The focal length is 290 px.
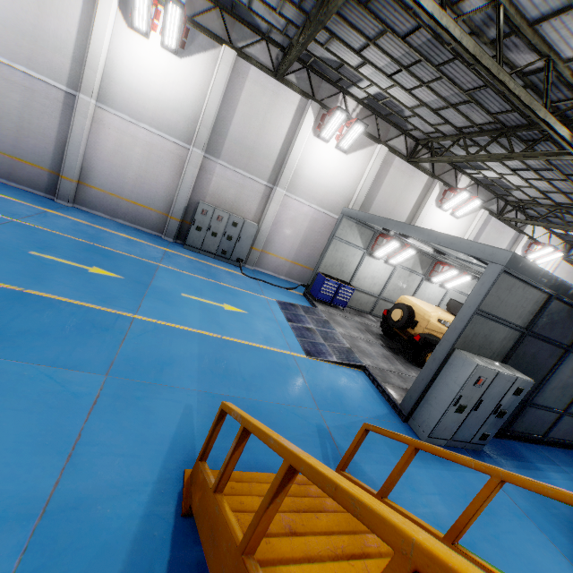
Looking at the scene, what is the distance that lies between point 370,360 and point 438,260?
29.9ft

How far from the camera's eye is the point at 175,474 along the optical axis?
357cm

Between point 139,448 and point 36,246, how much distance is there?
6664 millimetres

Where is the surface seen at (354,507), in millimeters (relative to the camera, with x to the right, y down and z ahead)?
(287, 924, 1199)

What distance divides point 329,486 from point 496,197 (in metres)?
20.9

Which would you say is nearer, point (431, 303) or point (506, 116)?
point (506, 116)

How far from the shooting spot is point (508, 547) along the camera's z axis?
4.72 metres

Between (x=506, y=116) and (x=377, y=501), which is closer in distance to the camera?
(x=377, y=501)

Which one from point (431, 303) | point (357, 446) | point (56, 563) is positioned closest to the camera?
point (56, 563)

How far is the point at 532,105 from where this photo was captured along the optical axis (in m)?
7.02

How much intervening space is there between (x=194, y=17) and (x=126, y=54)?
9.36ft

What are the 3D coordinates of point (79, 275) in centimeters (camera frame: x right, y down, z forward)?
(-505, -27, 698)

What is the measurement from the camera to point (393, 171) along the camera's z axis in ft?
48.4

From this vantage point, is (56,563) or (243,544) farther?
(56,563)

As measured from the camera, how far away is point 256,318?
9062 millimetres

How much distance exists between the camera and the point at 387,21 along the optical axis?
26.2 ft

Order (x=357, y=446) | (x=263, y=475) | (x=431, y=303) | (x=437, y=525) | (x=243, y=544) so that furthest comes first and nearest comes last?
1. (x=431, y=303)
2. (x=437, y=525)
3. (x=357, y=446)
4. (x=263, y=475)
5. (x=243, y=544)

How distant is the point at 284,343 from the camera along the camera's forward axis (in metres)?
8.23

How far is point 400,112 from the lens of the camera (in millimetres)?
12641

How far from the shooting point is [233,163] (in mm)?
12711

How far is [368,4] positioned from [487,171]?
35.2 ft

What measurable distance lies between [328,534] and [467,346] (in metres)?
5.49

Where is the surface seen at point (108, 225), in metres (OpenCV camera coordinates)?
(-7.11, -2.46, 11.47)
